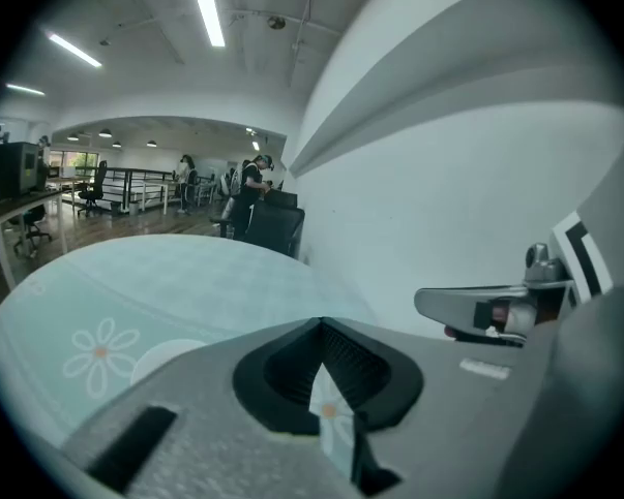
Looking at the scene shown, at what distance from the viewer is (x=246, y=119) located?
7.409ft

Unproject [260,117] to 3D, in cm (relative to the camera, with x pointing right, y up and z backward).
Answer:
(-97.7, 247.1, -229.7)

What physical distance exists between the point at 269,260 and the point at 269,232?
90.4 centimetres

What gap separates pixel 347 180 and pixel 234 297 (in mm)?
720

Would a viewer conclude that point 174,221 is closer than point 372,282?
No

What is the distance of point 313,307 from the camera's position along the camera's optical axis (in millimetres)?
402

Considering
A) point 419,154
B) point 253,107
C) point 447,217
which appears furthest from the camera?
point 253,107

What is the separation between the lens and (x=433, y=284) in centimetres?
28.1

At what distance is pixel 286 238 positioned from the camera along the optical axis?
1.451 m

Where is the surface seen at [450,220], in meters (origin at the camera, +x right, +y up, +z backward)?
(0.288, 0.059, -0.257)

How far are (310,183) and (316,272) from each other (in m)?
1.142

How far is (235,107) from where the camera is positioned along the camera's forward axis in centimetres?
211.6

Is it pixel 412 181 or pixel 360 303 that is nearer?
pixel 412 181

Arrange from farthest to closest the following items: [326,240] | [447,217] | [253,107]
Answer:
[253,107] → [326,240] → [447,217]

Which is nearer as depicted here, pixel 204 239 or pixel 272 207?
pixel 204 239

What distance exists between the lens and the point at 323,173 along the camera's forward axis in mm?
1152

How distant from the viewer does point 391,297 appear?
38.6cm

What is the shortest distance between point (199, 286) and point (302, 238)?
44.39 inches

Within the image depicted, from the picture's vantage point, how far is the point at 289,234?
1.455m

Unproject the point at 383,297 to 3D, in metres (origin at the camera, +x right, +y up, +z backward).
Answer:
(0.205, -0.138, -0.416)

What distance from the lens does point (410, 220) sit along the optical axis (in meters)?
0.364

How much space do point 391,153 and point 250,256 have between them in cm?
63.9

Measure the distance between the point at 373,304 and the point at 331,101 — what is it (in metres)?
1.006
